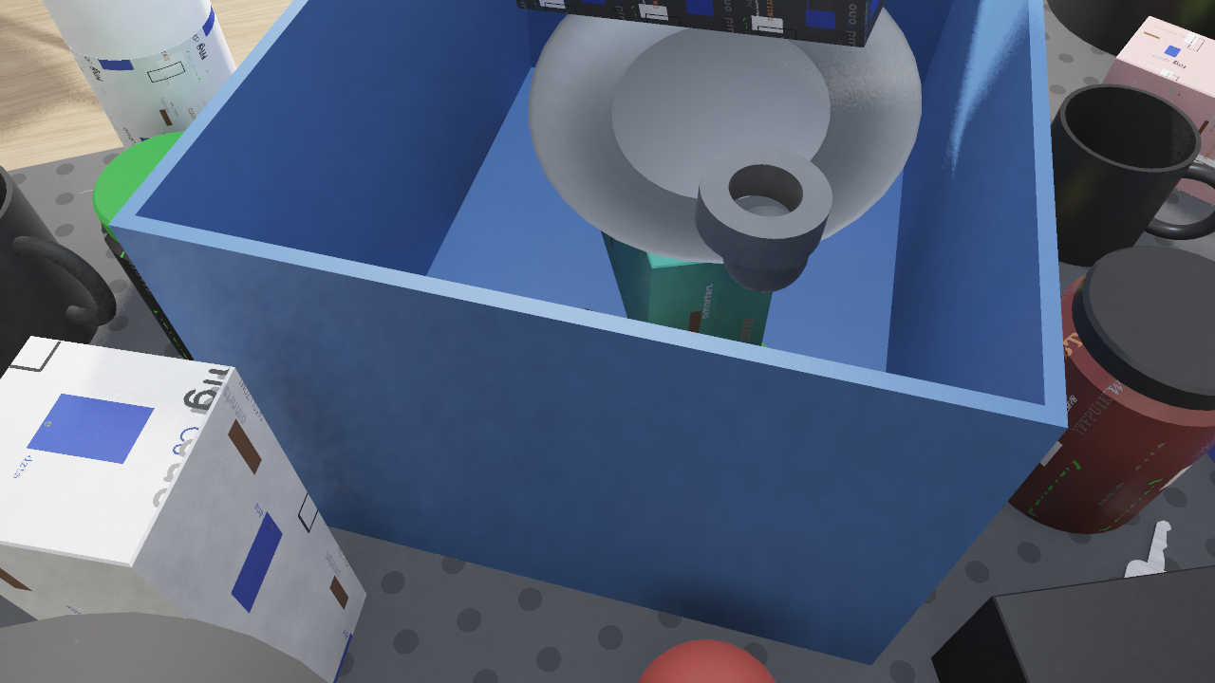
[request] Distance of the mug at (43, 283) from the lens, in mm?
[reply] 487mm from the camera.
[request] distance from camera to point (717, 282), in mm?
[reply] It's about 442mm away.
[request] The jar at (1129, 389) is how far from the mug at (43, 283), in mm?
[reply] Close to 546mm.
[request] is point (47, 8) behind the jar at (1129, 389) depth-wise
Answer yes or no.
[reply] yes
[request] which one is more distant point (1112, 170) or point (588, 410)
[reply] It's point (1112, 170).
